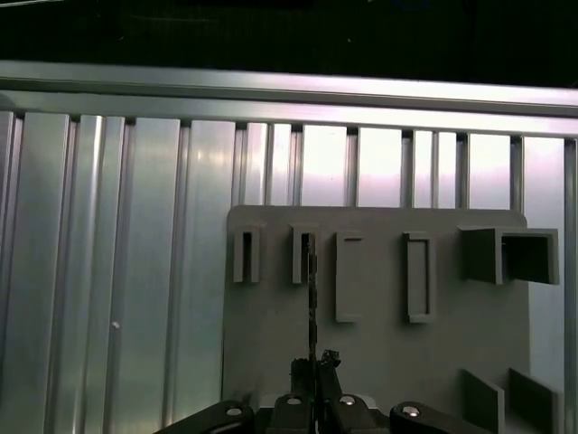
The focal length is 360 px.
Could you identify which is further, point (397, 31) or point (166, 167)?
point (397, 31)

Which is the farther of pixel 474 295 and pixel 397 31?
pixel 397 31

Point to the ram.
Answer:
(312, 290)

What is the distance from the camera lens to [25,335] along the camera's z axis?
0.241 metres

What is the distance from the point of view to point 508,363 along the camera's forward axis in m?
0.240

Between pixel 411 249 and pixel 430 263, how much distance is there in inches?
0.59

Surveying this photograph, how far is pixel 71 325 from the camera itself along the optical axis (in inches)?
9.55

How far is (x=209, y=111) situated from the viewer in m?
0.252

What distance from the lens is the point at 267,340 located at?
0.239 metres

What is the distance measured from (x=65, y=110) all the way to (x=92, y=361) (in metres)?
0.176

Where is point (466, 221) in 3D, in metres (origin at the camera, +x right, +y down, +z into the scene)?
(0.123, -0.001, 0.246)

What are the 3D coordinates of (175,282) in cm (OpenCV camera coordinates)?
(-7.7, 4.1, 24.5)

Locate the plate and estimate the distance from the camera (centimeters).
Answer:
[389, 353], 23.9 centimeters

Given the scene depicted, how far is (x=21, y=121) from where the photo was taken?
25.3 cm

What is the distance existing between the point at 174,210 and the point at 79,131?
0.091 meters

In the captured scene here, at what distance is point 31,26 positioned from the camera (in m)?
1.054

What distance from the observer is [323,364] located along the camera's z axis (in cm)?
14.8

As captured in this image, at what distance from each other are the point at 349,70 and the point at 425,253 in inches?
37.97
